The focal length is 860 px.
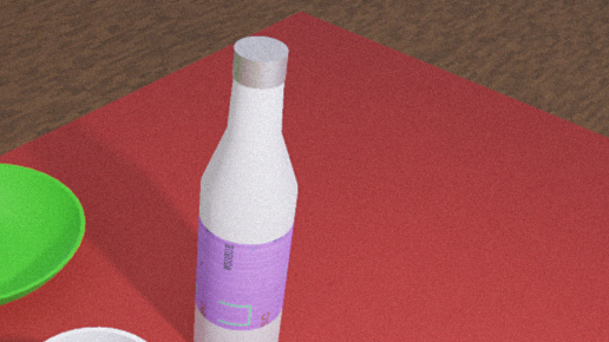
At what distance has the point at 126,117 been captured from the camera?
0.83m

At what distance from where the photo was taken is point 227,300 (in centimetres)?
54.8

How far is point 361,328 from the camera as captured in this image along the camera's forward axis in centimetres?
63.4

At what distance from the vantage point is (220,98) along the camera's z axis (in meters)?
0.88

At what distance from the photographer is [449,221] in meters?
0.75

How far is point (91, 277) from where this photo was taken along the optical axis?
0.65 metres

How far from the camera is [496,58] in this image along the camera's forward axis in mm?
2394

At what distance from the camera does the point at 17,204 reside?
68.2 centimetres

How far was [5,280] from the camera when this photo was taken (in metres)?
0.63
